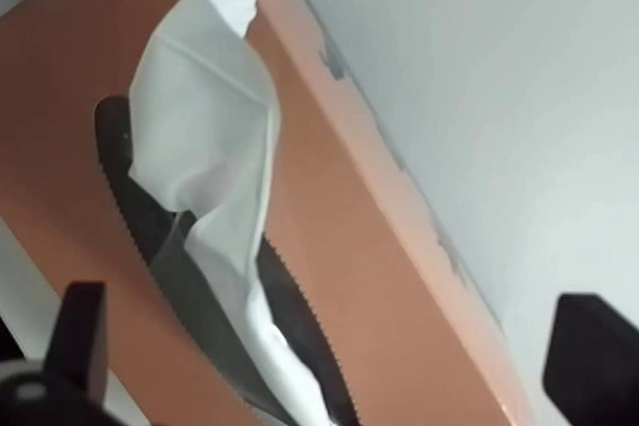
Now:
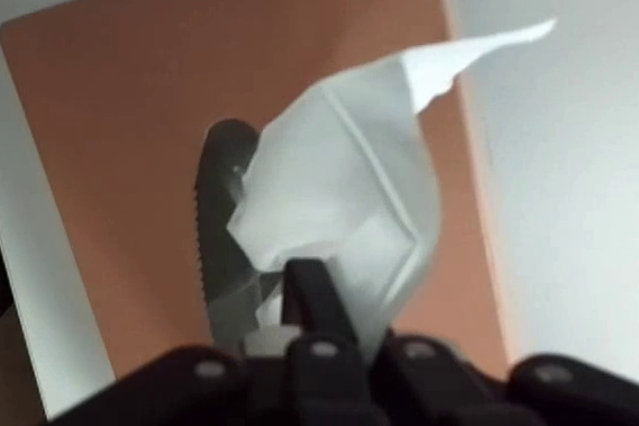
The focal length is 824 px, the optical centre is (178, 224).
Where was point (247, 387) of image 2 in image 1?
on the gripper
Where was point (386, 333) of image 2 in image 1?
on the gripper
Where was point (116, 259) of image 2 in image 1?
[62, 240]
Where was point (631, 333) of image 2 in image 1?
[531, 188]
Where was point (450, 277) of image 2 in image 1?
[317, 160]
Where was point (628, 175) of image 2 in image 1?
[476, 57]
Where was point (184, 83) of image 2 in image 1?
[65, 79]
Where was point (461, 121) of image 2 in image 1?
[277, 36]
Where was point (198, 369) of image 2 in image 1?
on the gripper
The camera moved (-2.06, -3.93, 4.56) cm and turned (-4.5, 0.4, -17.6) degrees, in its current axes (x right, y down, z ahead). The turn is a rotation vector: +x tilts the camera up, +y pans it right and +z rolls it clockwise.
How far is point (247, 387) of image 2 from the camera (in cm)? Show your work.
Same point in image 1: it moves with the camera, so can't triangulate
Depth by eye ≈ 12.3 cm
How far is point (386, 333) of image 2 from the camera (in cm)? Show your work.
Same point in image 1: it moves with the camera, so can't triangulate
Depth by eye ≈ 13.6 cm
